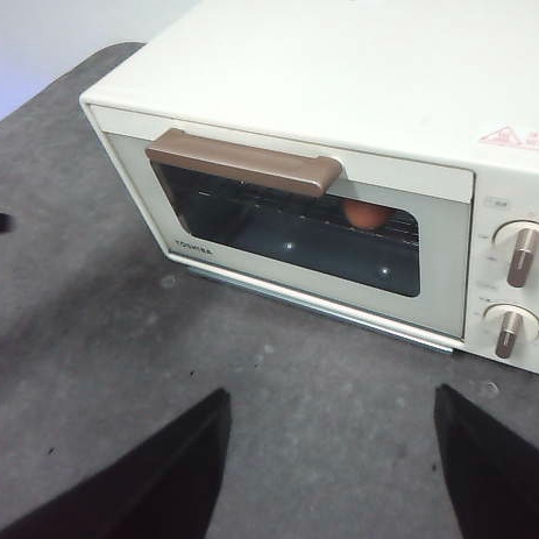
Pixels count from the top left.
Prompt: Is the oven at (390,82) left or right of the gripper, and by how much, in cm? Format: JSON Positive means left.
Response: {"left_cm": -3.9}

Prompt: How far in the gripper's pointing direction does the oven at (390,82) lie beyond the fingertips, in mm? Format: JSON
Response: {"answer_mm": 253}

